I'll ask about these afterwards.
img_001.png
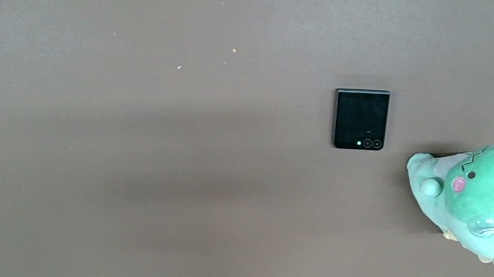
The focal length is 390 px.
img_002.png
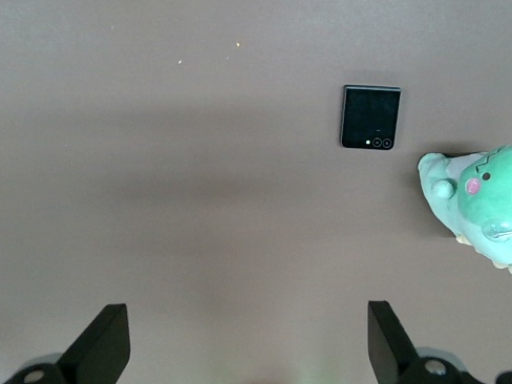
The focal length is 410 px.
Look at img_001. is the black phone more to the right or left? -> right
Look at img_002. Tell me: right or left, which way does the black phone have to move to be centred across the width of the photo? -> left
